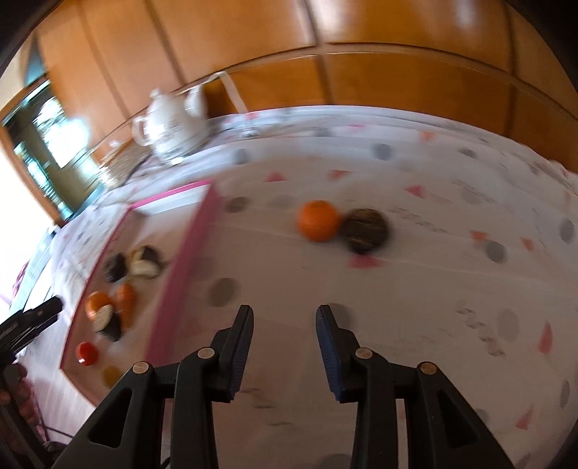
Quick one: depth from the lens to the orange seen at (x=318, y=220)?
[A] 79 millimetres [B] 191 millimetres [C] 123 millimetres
[B] 191 millimetres
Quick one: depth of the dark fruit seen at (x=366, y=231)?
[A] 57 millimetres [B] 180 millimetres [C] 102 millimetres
[B] 180 millimetres
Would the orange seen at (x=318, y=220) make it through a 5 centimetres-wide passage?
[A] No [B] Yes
[B] Yes
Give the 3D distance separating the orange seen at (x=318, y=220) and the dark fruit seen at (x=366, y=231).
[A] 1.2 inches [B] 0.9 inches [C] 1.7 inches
[C] 1.7 inches
